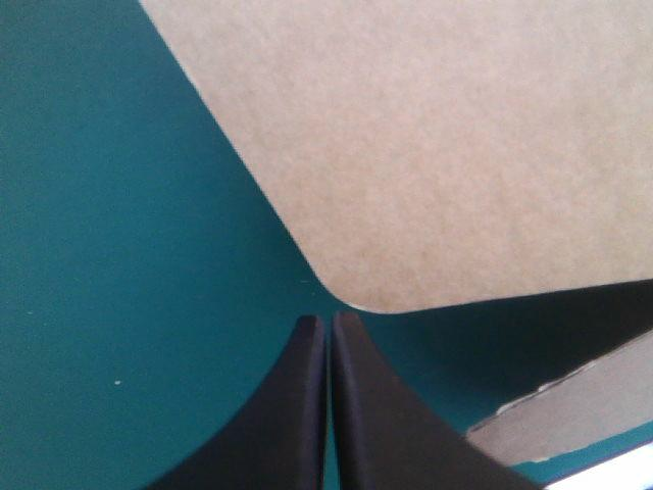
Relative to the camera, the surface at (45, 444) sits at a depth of 0.222 metres.
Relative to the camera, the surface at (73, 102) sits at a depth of 0.183 metres.
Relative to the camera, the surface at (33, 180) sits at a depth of 0.192 metres.
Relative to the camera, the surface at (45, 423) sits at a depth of 0.219 metres.
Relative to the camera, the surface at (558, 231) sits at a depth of 0.183 metres.
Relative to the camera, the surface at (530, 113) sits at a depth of 0.173 metres.
